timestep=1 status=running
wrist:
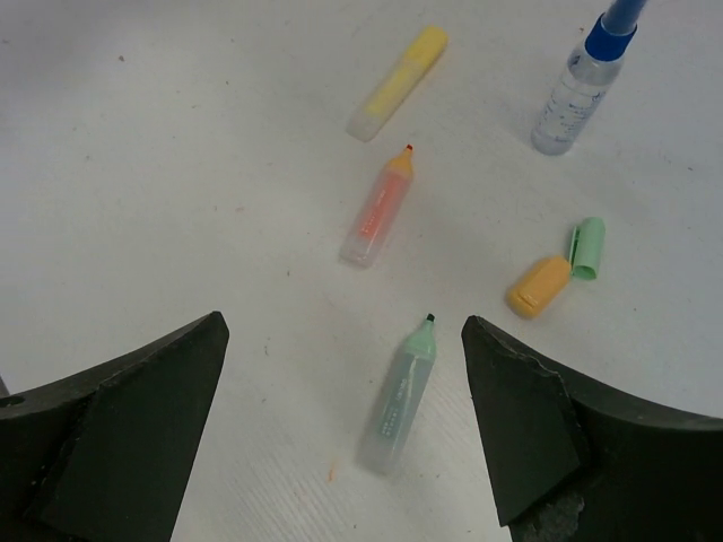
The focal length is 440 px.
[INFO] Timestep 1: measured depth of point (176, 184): 0.35 metres
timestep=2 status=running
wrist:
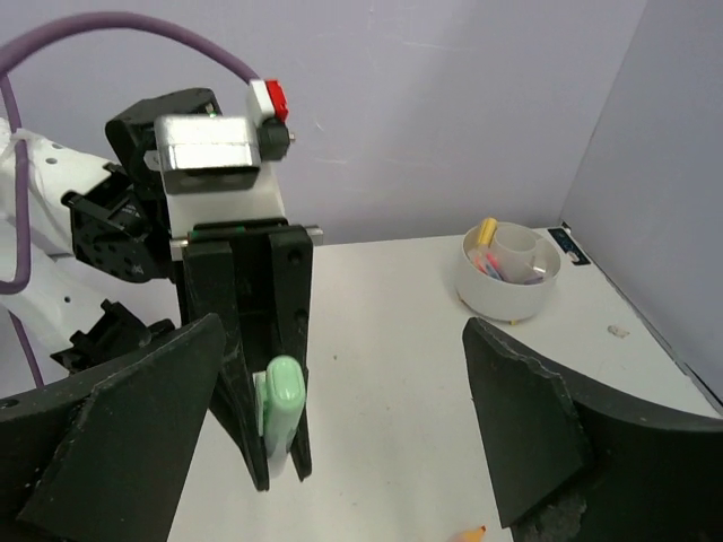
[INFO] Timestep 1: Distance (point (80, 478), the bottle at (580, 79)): 0.31 metres
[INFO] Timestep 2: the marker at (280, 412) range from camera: 0.17 metres
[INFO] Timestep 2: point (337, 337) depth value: 0.66 metres
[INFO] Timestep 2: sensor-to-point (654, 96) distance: 0.66 metres
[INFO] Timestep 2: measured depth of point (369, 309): 0.70 metres
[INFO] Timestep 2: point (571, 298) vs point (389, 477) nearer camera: point (389, 477)
